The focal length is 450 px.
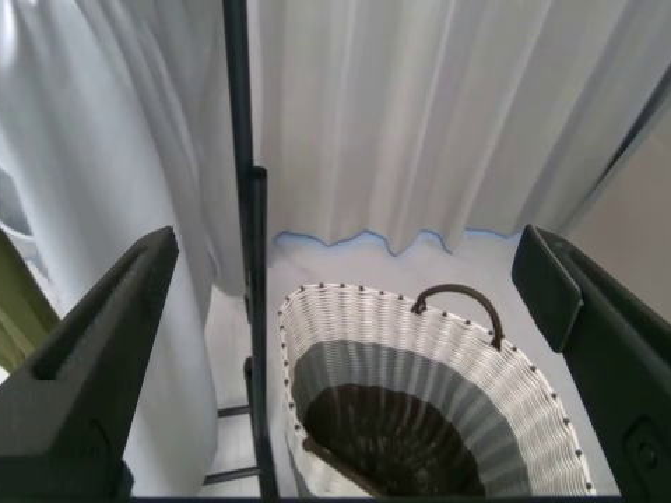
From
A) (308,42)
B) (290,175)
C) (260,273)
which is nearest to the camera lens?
(260,273)

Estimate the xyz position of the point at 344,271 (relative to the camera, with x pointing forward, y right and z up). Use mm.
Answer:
(1422, 27, -63)

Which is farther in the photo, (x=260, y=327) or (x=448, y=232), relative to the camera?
(x=448, y=232)

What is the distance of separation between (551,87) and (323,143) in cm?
60.4

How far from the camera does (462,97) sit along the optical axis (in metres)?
1.142

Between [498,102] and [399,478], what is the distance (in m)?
0.916

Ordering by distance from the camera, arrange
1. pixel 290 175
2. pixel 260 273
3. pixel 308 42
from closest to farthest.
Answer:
pixel 260 273 < pixel 308 42 < pixel 290 175

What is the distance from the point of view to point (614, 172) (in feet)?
4.121

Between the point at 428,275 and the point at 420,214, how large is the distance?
19.8 cm

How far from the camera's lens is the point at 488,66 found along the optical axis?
1091 mm

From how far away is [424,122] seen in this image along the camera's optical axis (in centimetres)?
116.2

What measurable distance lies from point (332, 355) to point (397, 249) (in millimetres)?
670

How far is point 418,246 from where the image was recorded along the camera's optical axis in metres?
1.547

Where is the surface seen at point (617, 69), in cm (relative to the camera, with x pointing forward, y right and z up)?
(120.3, 73.2, 47.5)

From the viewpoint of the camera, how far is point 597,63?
1.169m

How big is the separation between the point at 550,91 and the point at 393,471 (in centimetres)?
100.9

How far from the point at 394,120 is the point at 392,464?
2.681ft

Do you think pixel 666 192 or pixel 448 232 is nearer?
pixel 666 192

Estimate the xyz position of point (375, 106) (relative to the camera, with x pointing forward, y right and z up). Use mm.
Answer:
(1152, 100, 366)

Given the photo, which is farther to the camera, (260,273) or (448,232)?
(448,232)

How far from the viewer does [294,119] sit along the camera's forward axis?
1123 mm

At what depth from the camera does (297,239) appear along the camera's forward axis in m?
1.469

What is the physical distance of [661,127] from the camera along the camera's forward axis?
1.116 meters
